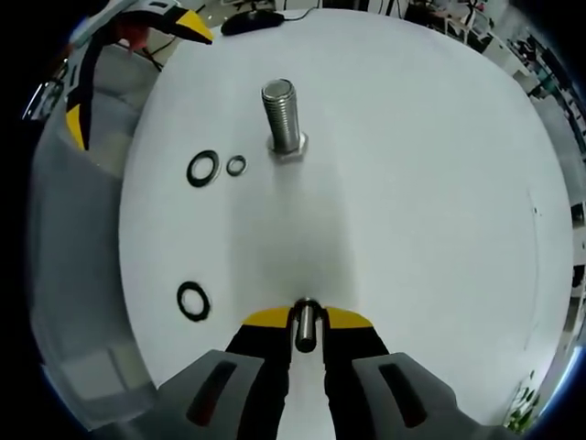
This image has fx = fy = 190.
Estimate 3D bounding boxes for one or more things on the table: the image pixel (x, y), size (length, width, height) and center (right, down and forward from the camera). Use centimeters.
- silver metal bolt: [279, 95], [2.4, 2.3, 6.7], [-0.5, -6.1, 12.0] cm

